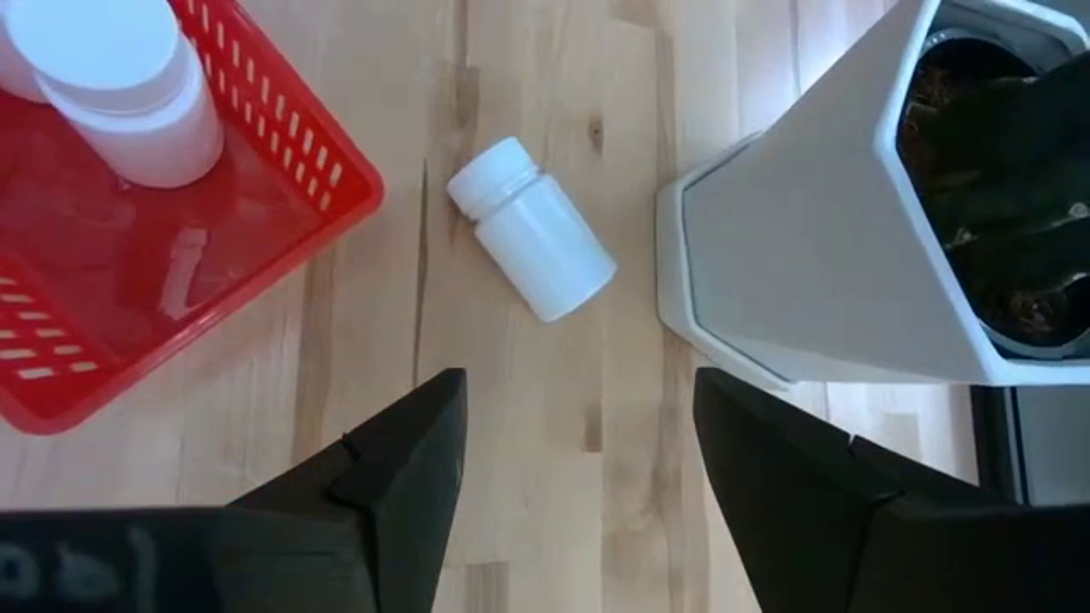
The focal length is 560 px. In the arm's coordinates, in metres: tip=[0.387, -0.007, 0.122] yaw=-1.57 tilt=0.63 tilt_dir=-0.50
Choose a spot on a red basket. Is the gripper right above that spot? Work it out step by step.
Red basket: pixel (133, 263)
Going straight down, the gripper lands at: (461, 403)
Gap right in the picture ≈ -0.121 m
Gap up in the picture ≈ 0.048 m
Picture right, in the arm's axes = (cos(yaw), sin(yaw)) = (cos(-1.57), sin(-1.57)) = (0.001, -1.000)
Picture up, in the arm's axes = (-sin(yaw), cos(yaw)) = (1.000, 0.001)
Move = gap right × picture right + gap up × picture up = -0.121 × (0.001, -1.000) + 0.048 × (1.000, 0.001) = (0.048, 0.121) m
Target = tip + move = (0.387, -0.007) + (0.048, 0.121) = (0.435, 0.114) m
Distance to move = √(0.048² + 0.121²) = 0.130 m
Lined up (within 0.02 m)? 0.130 ≥ 0.02, so no
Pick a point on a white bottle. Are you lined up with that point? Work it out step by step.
White bottle: pixel (108, 50)
Going straight down, the gripper lands at: (461, 403)
Gap right in the picture ≈ -0.109 m
Gap up in the picture ≈ 0.086 m
Picture right, in the arm's axes = (cos(yaw), sin(yaw)) = (cos(-1.57), sin(-1.57)) = (0.001, -1.000)
Picture up, in the arm's axes = (-sin(yaw), cos(yaw)) = (1.000, 0.001)
Move = gap right × picture right + gap up × picture up = -0.109 × (0.001, -1.000) + 0.086 × (1.000, 0.001) = (0.086, 0.109) m
Target = tip + move = (0.387, -0.007) + (0.086, 0.109) = (0.473, 0.102) m
Distance to move = √(0.086² + 0.109²) = 0.139 m
Lined up (within 0.02 m)? 0.139 ≥ 0.02, so no
